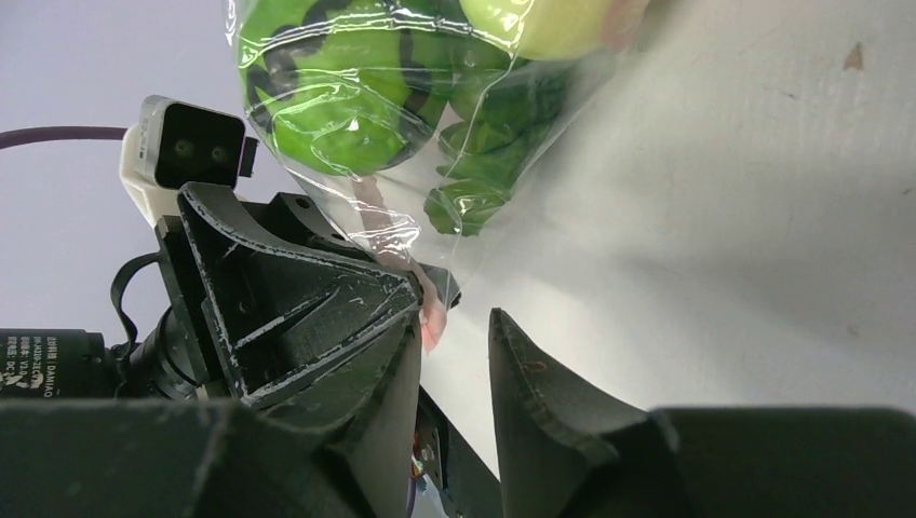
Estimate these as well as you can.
Would you say the green fruit located at x=348, y=83 is left or right of the gripper? Use a full sentence. Relative to my fingers, the green fruit located at x=348, y=83 is on my left.
How much approach distance remains between the fingertips and the green fruit located at x=348, y=83 (millimeters)? Use a full sentence. The approach depth from the fingertips to the green fruit located at x=348, y=83 is about 44 millimeters.
